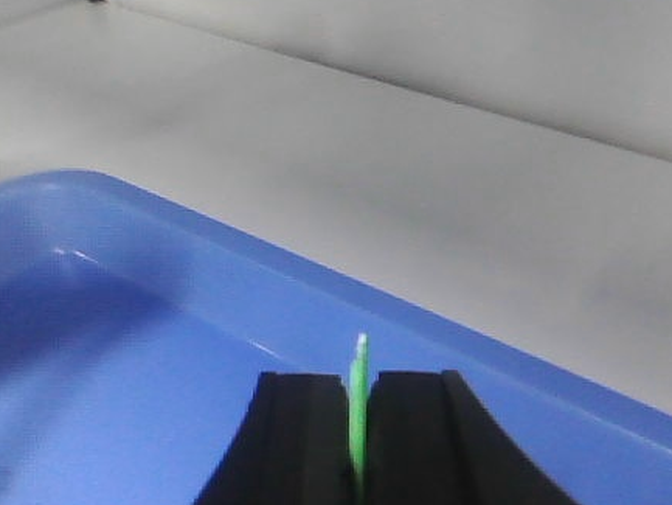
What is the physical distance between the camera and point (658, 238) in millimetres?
336

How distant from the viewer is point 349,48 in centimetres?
49.4

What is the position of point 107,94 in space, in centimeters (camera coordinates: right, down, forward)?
(-14.2, -9.9, 48.0)

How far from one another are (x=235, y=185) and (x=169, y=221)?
0.287 feet

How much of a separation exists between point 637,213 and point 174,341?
0.215 m

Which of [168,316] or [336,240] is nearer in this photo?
[168,316]

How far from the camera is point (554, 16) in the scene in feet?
1.301

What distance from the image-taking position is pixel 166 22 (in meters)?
0.580

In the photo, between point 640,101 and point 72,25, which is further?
point 72,25

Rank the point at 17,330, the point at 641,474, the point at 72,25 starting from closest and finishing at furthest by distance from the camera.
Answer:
the point at 641,474, the point at 17,330, the point at 72,25

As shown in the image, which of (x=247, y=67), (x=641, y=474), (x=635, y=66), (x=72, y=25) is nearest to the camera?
(x=641, y=474)

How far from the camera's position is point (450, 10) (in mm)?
433

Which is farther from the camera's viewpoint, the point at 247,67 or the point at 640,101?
the point at 247,67

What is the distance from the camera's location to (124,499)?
0.769 ft

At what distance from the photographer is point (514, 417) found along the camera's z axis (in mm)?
231

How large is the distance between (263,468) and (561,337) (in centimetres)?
21.5

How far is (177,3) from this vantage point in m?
0.577

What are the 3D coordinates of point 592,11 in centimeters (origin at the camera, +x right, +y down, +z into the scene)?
(13.0, -12.2, 38.3)

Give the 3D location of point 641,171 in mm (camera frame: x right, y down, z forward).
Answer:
(153, -41, 381)

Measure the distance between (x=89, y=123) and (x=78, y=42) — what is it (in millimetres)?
136

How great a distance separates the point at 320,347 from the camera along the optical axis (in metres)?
0.269

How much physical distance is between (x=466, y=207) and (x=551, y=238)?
4.4 centimetres

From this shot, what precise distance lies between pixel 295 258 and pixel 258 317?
0.085ft
